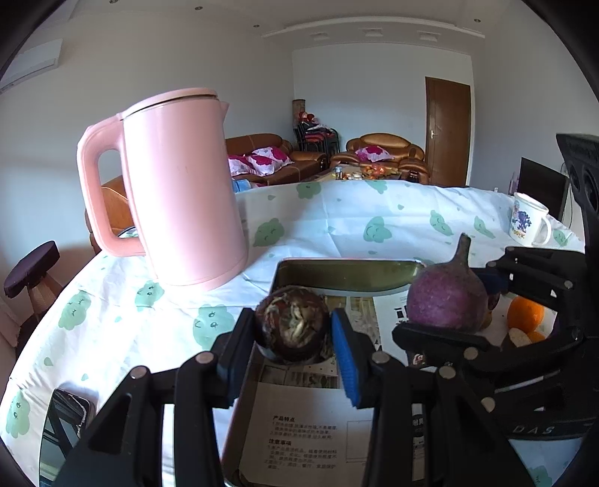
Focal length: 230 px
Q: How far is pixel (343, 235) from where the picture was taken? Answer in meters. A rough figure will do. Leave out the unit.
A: 0.36
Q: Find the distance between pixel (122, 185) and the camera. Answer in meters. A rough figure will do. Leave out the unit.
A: 0.96
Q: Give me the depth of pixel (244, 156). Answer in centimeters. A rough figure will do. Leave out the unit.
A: 245
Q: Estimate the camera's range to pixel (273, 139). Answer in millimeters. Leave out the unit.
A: 3232
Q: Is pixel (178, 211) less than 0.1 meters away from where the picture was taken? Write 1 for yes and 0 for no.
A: 0
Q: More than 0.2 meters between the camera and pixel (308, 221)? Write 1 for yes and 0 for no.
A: 1
